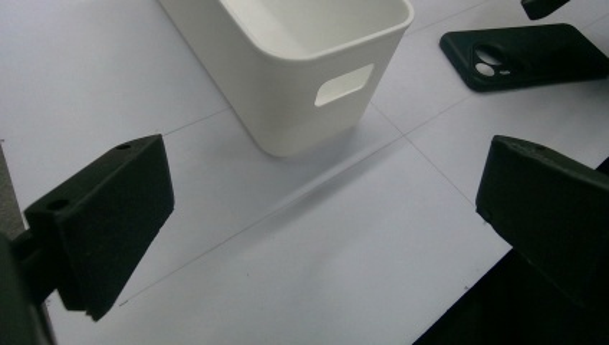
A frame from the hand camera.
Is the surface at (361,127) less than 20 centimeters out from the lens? no
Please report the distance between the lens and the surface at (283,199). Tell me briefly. Depth: 20.5 centimeters.
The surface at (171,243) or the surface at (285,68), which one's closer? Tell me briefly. The surface at (285,68) is nearer.
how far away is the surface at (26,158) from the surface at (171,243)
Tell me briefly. About 11.3 centimeters.
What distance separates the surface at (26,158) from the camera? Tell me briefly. Its depth is about 19.7 centimeters.
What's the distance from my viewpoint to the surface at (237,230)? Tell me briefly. That's 19.0 centimeters.
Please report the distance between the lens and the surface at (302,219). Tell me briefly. The camera is 19.9 centimeters from the surface at (302,219).
